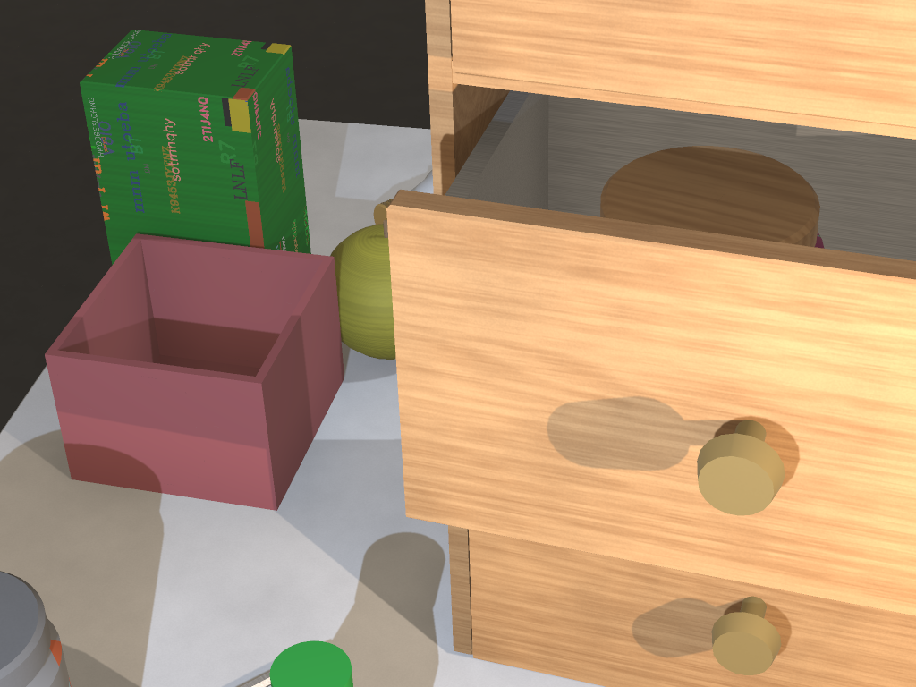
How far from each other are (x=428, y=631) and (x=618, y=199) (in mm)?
282

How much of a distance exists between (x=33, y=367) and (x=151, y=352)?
165.2 centimetres

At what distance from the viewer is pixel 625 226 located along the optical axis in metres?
0.524

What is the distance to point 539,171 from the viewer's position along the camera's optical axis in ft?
2.263

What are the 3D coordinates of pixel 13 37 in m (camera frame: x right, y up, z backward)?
(-0.924, 0.638, -3.484)

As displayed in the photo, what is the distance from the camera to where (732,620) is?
2.175 feet

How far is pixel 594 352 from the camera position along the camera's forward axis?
0.546 m

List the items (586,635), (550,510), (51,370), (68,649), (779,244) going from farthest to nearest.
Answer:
(51,370), (68,649), (586,635), (550,510), (779,244)

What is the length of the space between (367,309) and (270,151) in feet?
0.328

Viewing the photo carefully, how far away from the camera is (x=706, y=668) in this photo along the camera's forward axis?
2.346ft

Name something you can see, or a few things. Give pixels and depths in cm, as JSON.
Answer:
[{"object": "bin", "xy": [196, 408], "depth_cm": 83.1}]

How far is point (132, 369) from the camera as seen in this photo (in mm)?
827

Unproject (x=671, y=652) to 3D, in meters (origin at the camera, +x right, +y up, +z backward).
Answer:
(0.091, -0.132, -0.716)

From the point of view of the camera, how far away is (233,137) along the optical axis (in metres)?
0.878

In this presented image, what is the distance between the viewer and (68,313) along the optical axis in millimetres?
2652

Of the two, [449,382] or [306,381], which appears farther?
[306,381]

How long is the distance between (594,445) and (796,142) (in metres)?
0.171

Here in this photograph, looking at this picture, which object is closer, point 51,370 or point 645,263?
point 645,263
